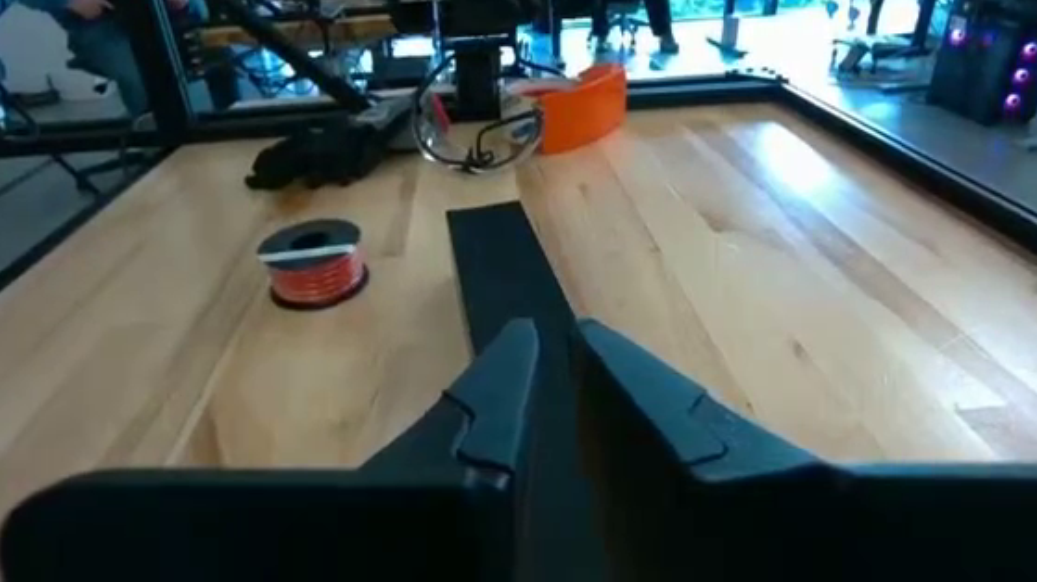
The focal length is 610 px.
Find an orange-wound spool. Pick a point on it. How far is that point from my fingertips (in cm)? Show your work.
Where the fingertips would meet: pixel (573, 352), depth ≈ 10.9 cm
Orange-wound spool: pixel (310, 264), depth ≈ 38.7 cm
Ahead = object depth − fingertip depth = 38.7 − 10.9 = 27.8 cm
Right of the fingertips ≈ -14.1 cm
Down from the fingertips ≈ -0.9 cm
Total distance = √(ahead² + right² + down²) = √(27.8² + (-14.1)² + (-0.9)²) = 31.2 cm
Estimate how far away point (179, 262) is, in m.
0.474
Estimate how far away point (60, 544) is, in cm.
3.5
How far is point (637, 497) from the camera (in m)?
0.072
